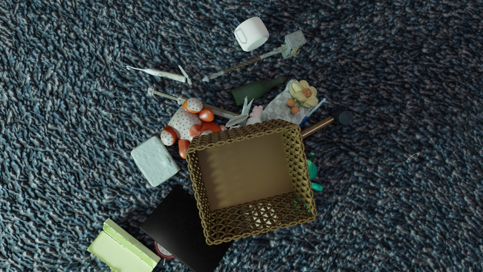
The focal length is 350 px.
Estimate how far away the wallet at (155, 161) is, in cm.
101.1
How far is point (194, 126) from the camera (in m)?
0.956
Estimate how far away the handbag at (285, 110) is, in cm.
101.7
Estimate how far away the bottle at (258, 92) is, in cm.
105.9
